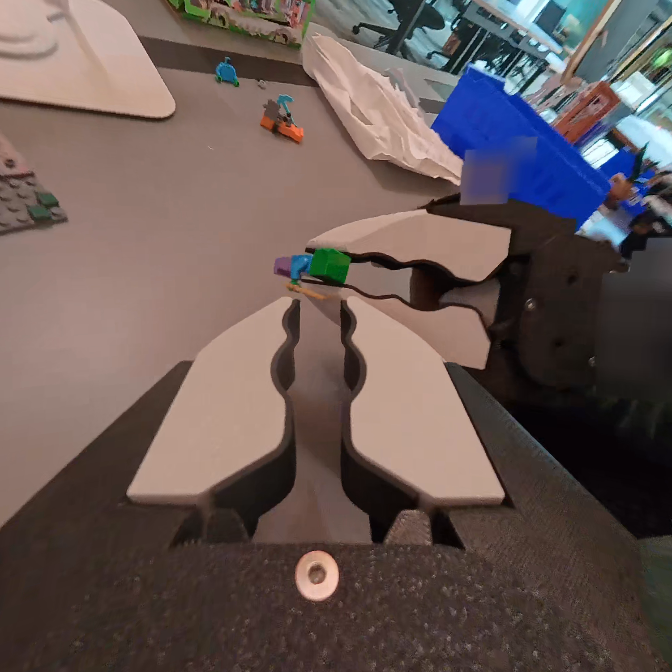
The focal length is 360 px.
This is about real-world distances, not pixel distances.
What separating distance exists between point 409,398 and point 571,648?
0.05 metres

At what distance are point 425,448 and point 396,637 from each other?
3.3 cm

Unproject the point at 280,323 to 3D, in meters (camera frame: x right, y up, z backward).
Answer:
(-0.017, 0.004, -0.107)

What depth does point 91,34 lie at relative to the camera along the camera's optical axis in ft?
0.94

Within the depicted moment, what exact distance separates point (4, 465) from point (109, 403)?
0.04 m

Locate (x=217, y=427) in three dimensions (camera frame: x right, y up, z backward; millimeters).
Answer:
(-25, -19, -75)

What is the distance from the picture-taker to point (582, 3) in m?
4.79

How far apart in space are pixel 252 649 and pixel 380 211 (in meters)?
0.39

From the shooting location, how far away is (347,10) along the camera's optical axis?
342.5cm

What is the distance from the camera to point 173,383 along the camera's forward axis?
85 millimetres

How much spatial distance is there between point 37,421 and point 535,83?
649.6cm

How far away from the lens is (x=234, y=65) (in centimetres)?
38.9

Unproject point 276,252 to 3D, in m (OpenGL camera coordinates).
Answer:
(-0.047, 0.065, -0.273)

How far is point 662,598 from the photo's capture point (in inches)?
8.09

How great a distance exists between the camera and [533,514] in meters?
0.06

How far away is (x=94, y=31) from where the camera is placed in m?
0.29

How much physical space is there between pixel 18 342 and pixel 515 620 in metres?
0.20

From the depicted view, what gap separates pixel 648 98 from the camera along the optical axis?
14.217ft

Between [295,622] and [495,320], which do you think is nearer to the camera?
[295,622]
